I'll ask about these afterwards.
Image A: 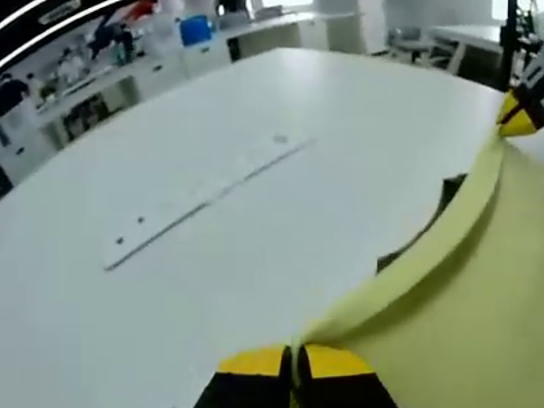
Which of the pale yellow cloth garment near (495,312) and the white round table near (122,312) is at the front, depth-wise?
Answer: pale yellow cloth garment
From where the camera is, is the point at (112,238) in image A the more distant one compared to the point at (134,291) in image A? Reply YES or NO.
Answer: YES
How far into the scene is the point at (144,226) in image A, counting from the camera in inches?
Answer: 11.0
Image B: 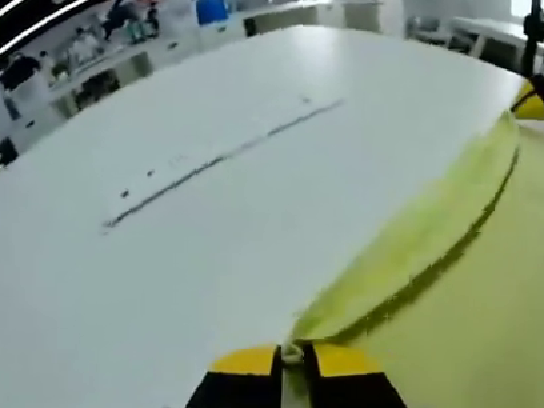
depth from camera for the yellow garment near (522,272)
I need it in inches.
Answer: 4.7
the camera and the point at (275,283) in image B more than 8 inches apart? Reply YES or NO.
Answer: NO
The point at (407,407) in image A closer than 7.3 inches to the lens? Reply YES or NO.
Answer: YES
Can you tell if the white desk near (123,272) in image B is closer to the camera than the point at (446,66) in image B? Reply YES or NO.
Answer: YES
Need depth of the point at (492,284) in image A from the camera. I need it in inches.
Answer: 5.9
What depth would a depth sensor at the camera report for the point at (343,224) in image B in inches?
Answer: 7.0
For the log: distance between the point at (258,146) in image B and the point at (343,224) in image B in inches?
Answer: 5.1
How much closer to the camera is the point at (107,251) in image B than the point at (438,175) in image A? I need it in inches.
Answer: 2.1
